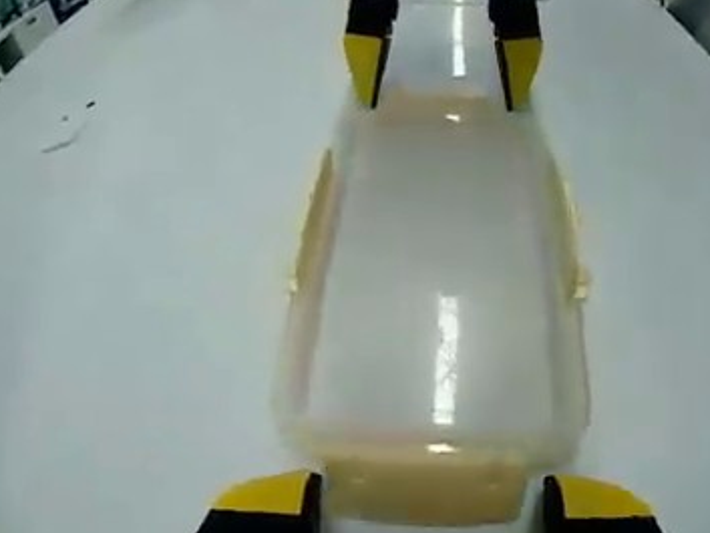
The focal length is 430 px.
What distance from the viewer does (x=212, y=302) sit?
0.184 meters

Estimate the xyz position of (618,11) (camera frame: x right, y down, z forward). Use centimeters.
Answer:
(25.0, -26.6, 31.1)

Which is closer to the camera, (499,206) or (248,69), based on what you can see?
(499,206)

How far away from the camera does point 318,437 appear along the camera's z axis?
0.142 m

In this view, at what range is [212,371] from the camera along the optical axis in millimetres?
165

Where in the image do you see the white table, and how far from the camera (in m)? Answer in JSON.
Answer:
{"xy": [99, 306], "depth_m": 0.197}

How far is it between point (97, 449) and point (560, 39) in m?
0.399

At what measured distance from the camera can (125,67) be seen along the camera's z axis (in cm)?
38.1

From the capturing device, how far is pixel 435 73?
25.7 centimetres

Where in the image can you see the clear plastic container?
[437,286]

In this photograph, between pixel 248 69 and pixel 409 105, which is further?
pixel 248 69

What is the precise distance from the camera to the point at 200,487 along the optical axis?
13.9 cm

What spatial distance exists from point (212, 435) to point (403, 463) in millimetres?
75

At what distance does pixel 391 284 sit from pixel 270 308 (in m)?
0.052

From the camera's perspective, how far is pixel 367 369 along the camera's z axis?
0.152m

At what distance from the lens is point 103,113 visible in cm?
32.5

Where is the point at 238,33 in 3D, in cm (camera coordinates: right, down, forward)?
(-12.2, -22.2, 35.8)

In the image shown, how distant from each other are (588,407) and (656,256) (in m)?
0.082

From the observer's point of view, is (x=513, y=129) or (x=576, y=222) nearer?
(x=576, y=222)
